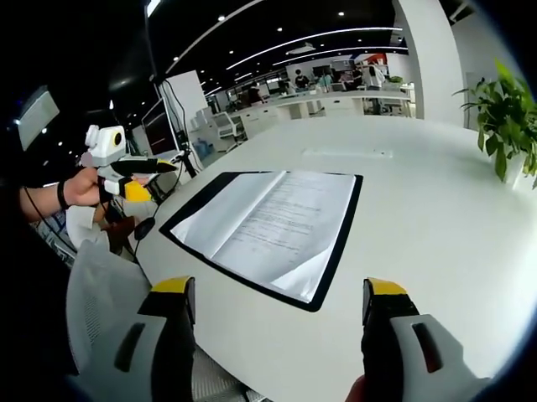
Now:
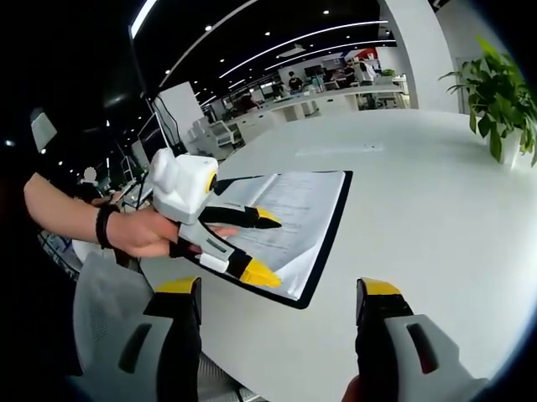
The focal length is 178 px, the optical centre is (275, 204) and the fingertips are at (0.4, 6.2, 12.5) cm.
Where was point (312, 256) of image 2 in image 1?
[324, 259]
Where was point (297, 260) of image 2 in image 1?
[309, 263]
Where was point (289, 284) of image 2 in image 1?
[302, 287]
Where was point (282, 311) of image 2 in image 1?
[292, 314]
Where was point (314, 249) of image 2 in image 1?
[326, 252]
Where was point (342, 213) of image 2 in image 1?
[353, 217]
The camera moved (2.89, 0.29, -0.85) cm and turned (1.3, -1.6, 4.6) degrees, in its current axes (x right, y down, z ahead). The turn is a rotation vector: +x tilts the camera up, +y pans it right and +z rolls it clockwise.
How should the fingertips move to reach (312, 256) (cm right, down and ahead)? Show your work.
In image 1: (324, 259)
Lens distortion: too large to triangulate
Depth by eye ≈ 23.4 cm
Right of the camera ≈ 5.1 cm
Down from the camera ≈ 7.2 cm
Offset = (right, down, depth) - fingertips = (5.1, 7.2, 23.4) - (0.4, 6.2, 12.5) = (4.7, 1.0, 10.9) cm
Is that point where the fingertips would close? no
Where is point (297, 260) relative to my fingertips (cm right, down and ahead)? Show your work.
In image 1: (309, 263)
Lens distortion: too large to triangulate
Depth by eye ≈ 23.1 cm
Right of the camera ≈ 3.0 cm
Down from the camera ≈ 7.6 cm
Offset = (right, down, depth) - fingertips = (3.0, 7.6, 23.1) - (0.4, 6.2, 12.5) = (2.6, 1.4, 10.6) cm
Is that point where the fingertips would close? no
